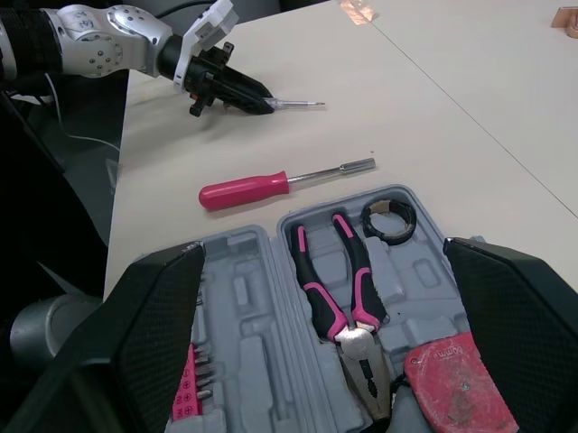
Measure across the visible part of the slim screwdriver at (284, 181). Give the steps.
Real size ~ 17.4 cm
Edge pixels: (199, 200), (374, 163)
Size in the image = sqrt((374 - 199)**2 + (200 - 163)**2) = 179 px
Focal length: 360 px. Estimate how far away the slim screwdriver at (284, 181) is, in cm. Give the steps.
Depth = focal length * real size / size in the image = 360 * 17.4 / 179 = 35.0 cm
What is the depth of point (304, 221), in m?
0.305
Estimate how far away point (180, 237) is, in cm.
33.1
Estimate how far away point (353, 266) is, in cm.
26.5
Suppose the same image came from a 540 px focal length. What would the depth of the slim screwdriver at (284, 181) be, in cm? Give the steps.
Depth = focal length * real size / size in the image = 540 * 17.4 / 179 = 52.5 cm
